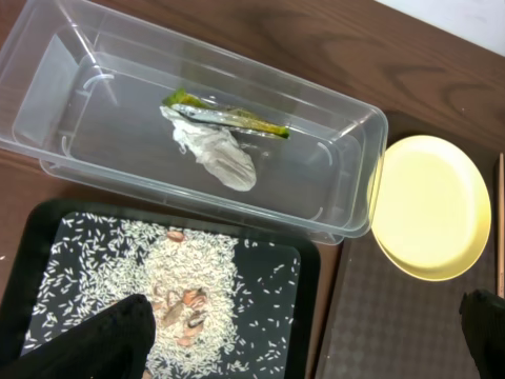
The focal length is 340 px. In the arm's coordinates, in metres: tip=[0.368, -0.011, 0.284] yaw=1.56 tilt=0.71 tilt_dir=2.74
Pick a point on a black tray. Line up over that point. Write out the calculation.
Black tray: pixel (13, 320)
Spot straight below the gripper: (218, 270)
Error right in the picture ≈ -0.175 m
Error up in the picture ≈ -0.044 m
Picture right, in the arm's axes = (cos(yaw), sin(yaw)) = (cos(1.56), sin(1.56)) = (0.011, 1.000)
Picture up, in the arm's axes = (-sin(yaw), cos(yaw)) = (-1.000, 0.011)
Move = error right · picture right + error up · picture up = -0.175 · (0.011, 1.000) + (-0.044) · (-1.000, 0.011) = (0.042, -0.175) m
New position = tip + move = (0.368, -0.011) + (0.042, -0.175) = (0.410, -0.186) m
Distance to move = √(0.042² + (-0.175)²) = 0.180 m
Lined up already (within 0.02 m)? 0.180 ≥ 0.02, so no
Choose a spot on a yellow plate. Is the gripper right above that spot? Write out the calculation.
Yellow plate: pixel (431, 222)
Spot straight below the gripper: (218, 270)
Error right in the picture ≈ 0.271 m
Error up in the picture ≈ 0.060 m
Picture right, in the arm's axes = (cos(yaw), sin(yaw)) = (cos(1.56), sin(1.56)) = (0.011, 1.000)
Picture up, in the arm's axes = (-sin(yaw), cos(yaw)) = (-1.000, 0.011)
Move = error right · picture right + error up · picture up = 0.271 · (0.011, 1.000) + 0.060 · (-1.000, 0.011) = (-0.057, 0.272) m
New position = tip + move = (0.368, -0.011) + (-0.057, 0.272) = (0.311, 0.261) m
Distance to move = √((-0.057)² + 0.272²) = 0.278 m
Lined up (within 0.02 m)? 0.278 ≥ 0.02, so no
